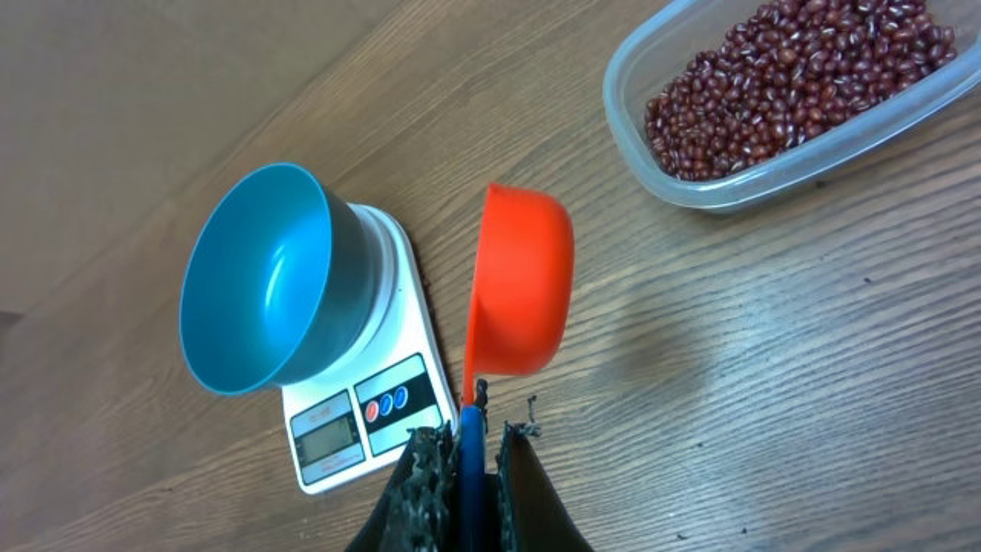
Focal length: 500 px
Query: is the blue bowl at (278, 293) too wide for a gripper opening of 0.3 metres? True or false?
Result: False.
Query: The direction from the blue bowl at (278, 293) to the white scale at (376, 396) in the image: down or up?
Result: down
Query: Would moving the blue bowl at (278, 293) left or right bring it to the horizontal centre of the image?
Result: right
